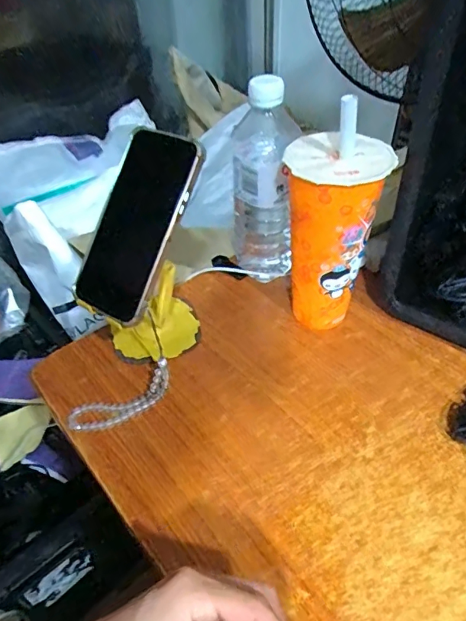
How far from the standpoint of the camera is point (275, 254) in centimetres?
54.0

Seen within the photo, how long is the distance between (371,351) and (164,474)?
229 millimetres

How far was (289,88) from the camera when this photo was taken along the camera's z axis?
4.316ft

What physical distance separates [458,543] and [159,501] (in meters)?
0.220

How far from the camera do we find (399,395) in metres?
0.423

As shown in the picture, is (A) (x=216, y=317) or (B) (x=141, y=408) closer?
(B) (x=141, y=408)

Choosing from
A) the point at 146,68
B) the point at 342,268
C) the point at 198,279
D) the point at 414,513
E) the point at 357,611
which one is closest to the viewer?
the point at 357,611

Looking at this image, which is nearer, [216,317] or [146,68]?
[216,317]

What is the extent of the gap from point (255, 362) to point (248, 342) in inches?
1.07

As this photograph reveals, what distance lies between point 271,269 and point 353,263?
14.2cm

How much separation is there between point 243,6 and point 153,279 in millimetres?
1165

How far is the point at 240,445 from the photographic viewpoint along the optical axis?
0.394 metres

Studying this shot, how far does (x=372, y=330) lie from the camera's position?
1.580 feet

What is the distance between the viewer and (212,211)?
116.1 cm

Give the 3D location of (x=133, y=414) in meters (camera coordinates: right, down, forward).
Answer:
(-0.089, 0.093, 0.416)

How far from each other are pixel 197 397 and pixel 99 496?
1.134ft

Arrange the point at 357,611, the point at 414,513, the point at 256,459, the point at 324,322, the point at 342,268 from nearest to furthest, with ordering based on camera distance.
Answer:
the point at 357,611 < the point at 414,513 < the point at 256,459 < the point at 342,268 < the point at 324,322

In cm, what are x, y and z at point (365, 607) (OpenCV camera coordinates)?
(8.7, 19.4, 30.5)

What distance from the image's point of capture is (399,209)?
41.5 centimetres

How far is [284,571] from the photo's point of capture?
323 millimetres

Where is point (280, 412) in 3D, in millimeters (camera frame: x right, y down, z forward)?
(42, 90, 413)

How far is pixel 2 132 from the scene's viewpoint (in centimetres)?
130.9

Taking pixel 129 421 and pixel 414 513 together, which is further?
pixel 129 421
